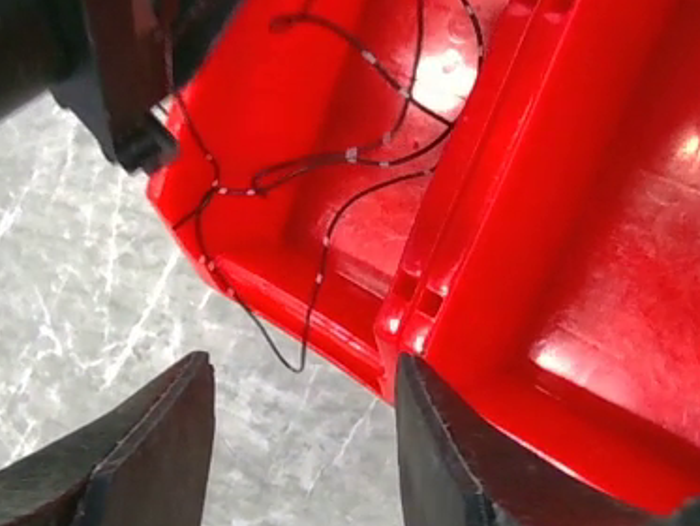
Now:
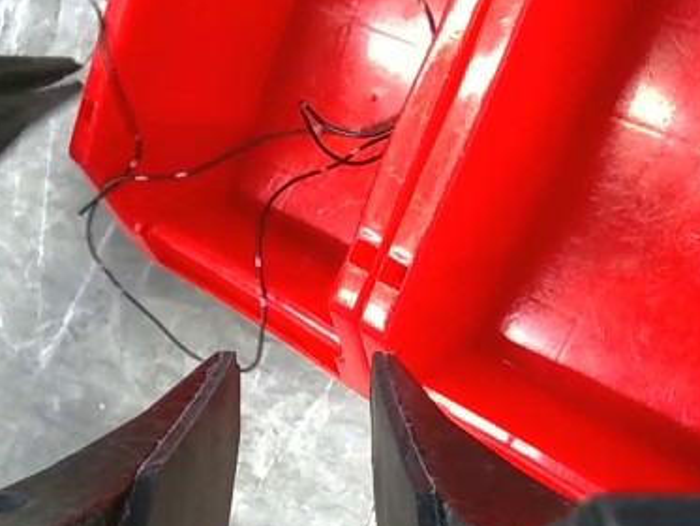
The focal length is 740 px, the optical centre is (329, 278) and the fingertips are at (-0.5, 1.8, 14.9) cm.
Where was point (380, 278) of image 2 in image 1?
[419, 307]
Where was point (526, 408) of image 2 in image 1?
[554, 428]
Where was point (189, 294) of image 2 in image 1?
[244, 319]
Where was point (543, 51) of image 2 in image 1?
[564, 112]
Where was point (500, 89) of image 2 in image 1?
[526, 144]
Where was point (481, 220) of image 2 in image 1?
[511, 255]
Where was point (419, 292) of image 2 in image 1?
[454, 319]
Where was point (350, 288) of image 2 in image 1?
[392, 314]
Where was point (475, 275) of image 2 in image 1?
[506, 304]
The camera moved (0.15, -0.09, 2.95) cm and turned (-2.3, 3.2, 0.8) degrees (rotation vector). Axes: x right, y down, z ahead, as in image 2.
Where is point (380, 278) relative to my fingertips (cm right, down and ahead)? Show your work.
Same point in image 1: (419, 307)
Lens distortion: small
With the camera's turn undone = (419, 307) rotated by (2.3, -3.2, -0.8) degrees = (377, 276)
Disparity in x = 377 − 380 = -3 px, too small to triangulate
Depth ≈ 18.9 cm
Right of the camera = (x − centre x) × depth ÷ focal length = (380 − 329) × 18.9 ÷ 740 = 1.3 cm
Down from the camera = (y − centre y) × depth ÷ focal length = (278 − 278) × 18.9 ÷ 740 = 0.0 cm
From the fingertips = (right, down, depth) − fingertips = (1.3, 0.0, 18.9) − (-0.5, 1.8, 14.9) = (1.8, -1.8, 4.0) cm
Between the fingers? no
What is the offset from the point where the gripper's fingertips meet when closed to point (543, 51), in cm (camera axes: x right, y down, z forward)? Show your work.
Same point in image 1: (564, 112)
Lens distortion: small
With the camera's turn undone = (564, 112) rotated by (2.3, -3.2, -0.8) degrees = (519, 80)
Disparity in y = 80 − 51 = 29 px
Pixels from centre = 80 − 278 = -198 px
Depth = (focal length × move down − pixels from centre × move ahead) ÷ disparity = (740 × (-0.09) − (-198) × 2.95) ÷ 29 = (-66.6 − (-584.1)) ÷ 29 = 517.5 ÷ 29 = 17.8 cm
Right of the camera = (x − centre x) × depth ÷ focal length = (543 − 329) × 17.8 ÷ 740 = 5.1 cm
Down from the camera = (y − centre y) × depth ÷ focal length = (51 − 278) × 17.8 ÷ 740 = -5.5 cm
From the fingertips = (right, down, depth) − fingertips = (5.1, -5.5, 17.8) − (-0.5, 1.8, 14.9) = (5.6, -7.3, 2.9) cm
Between the fingers? no
